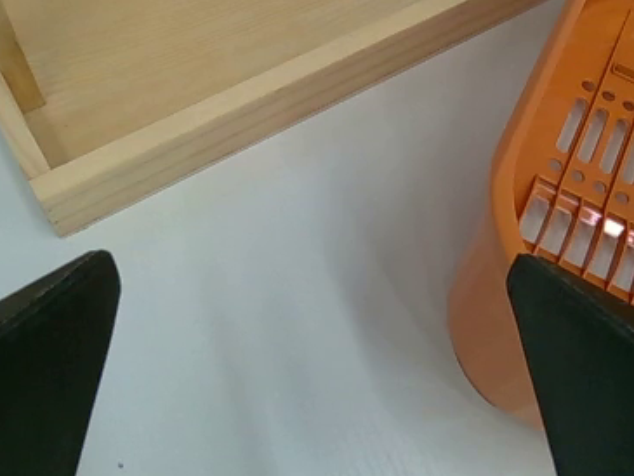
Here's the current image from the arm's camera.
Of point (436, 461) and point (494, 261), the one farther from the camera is point (436, 461).
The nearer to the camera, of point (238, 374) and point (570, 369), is point (570, 369).
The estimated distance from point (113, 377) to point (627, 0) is 17 inches.
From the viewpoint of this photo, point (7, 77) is 15 inches away.
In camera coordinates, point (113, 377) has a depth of 14 inches.
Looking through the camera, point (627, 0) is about 19 inches away.
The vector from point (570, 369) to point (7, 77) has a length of 14 inches.
